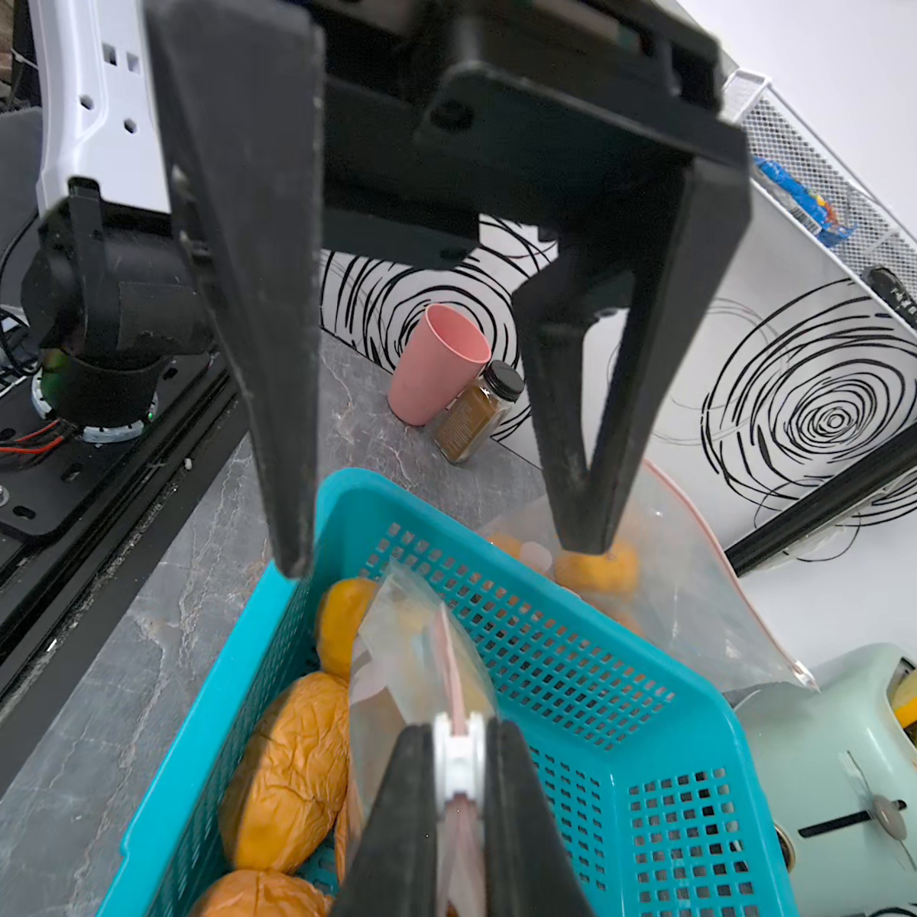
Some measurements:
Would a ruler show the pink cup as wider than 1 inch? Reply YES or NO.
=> YES
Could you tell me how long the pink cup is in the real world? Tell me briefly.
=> Roughly 4.8 inches at its longest.
